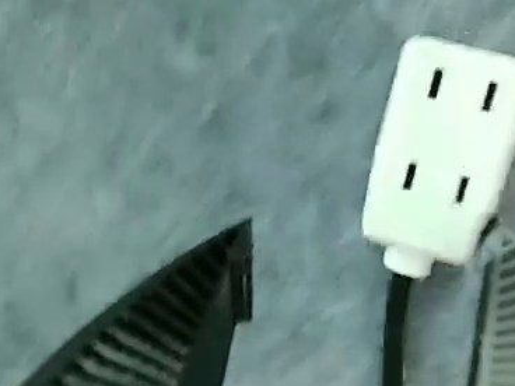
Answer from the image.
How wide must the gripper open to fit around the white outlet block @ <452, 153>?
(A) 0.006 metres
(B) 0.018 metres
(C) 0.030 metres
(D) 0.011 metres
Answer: (C) 0.030 metres
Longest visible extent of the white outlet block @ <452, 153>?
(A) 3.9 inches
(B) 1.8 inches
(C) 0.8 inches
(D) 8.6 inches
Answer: (B) 1.8 inches
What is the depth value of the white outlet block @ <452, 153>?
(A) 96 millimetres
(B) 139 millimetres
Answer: (B) 139 millimetres
